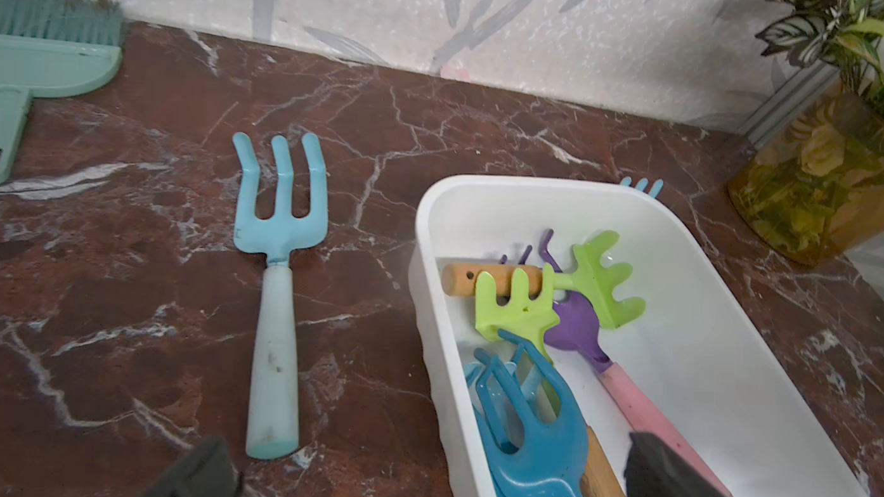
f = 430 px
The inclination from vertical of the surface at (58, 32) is 87°.
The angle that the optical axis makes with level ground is 49°.
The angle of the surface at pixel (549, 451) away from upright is 86°.
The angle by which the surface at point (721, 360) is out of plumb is 8°.
